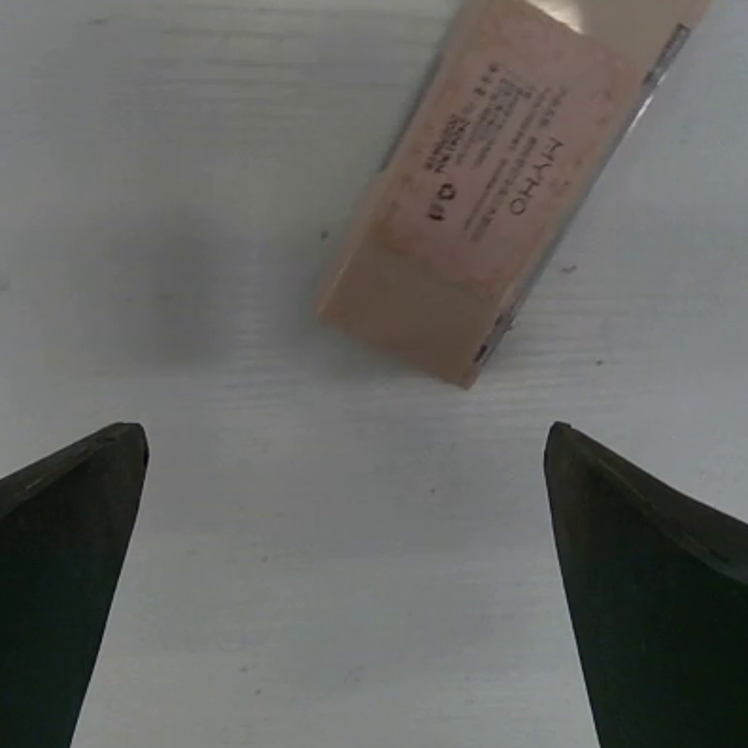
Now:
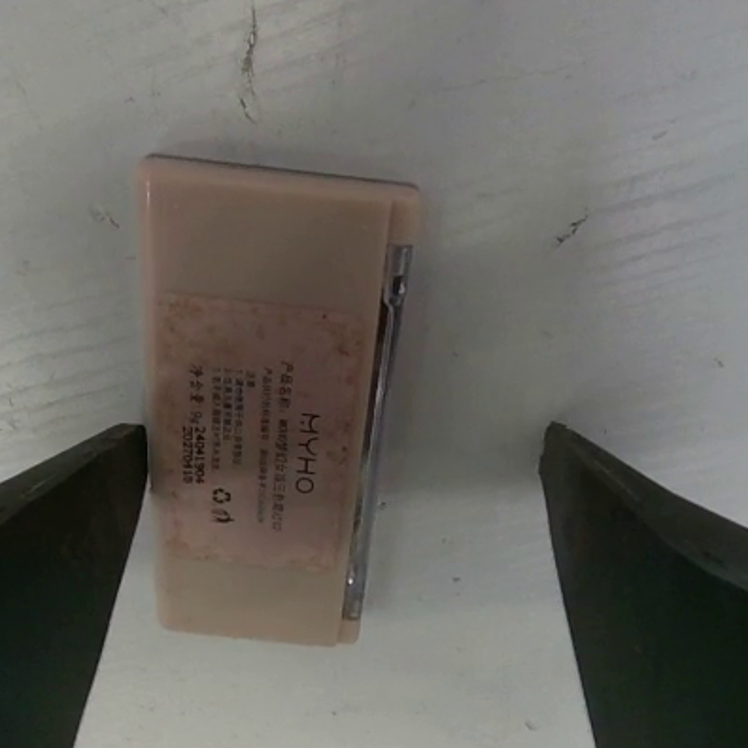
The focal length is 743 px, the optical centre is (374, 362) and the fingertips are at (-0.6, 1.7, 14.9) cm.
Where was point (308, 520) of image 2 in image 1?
[503, 242]
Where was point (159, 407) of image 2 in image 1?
[445, 87]
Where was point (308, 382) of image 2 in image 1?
[570, 111]
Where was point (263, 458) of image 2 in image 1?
[500, 167]
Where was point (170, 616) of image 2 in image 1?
[334, 309]
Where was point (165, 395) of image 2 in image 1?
[456, 79]
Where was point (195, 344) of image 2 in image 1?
[504, 43]
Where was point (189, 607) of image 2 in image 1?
[354, 302]
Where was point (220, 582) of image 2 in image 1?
[397, 284]
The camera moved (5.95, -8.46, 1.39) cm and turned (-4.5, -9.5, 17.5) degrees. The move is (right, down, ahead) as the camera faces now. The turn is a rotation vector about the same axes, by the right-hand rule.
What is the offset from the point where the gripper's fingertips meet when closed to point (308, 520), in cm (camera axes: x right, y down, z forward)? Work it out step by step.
Match in image 1: (503, 242)
Lens distortion: small
Corrected for the turn = (503, 242) rotated by (4.5, 9.5, -17.5) degrees = (582, 121)
Disparity in y = 121 − 520 = -399 px
Pixels from centre = 121 − 362 = -241 px
Depth = (focal length × move down − pixels from centre × move ahead) / disparity = (743 × (-8.46) − (-241) × 1.39) / (-399) = (-6285.78 − (-334.99)) / (-399) = -5950.79 / (-399) = 14.9 cm
Right of the camera = (x − centre x) × depth / focal length = (308 − 374) × 14.9 / 743 = -1.3 cm
Down from the camera = (y − centre y) × depth / focal length = (520 − 362) × 14.9 / 743 = 3.2 cm
Offset = (right, down, depth) − fingertips = (-1.3, 3.2, 14.9) − (-0.6, 1.7, 14.9) = (-0.7, 1.5, 0.0) cm
Would closing now pinch that exact spot? yes
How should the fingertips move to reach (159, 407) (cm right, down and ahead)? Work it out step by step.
Match in image 1: (445, 87)
Lens distortion: small
Corrected for the turn = (445, 87) rotated by (4.5, 9.5, -17.5) degrees = (474, -16)
Disparity in y = -16 − 407 = -423 px
Pixels from centre = -16 − 362 = -378 px
Depth = (focal length × move down − pixels from centre × move ahead) / disparity = (743 × (-8.46) − (-378) × 1.39) / (-423) = (-6285.78 − (-525.42)) / (-423) = -5760.36 / (-423) = 13.6 cm
Right of the camera = (x − centre x) × depth / focal length = (159 − 374) × 13.6 / 743 = -3.9 cm
Down from the camera = (y − centre y) × depth / focal length = (407 − 362) × 13.6 / 743 = 0.8 cm
Offset = (right, down, depth) − fingertips = (-3.9, 0.8, 13.6) − (-0.6, 1.7, 14.9) = (-3.3, -0.9, -1.3) cm
Would closing now pinch that exact spot? maybe
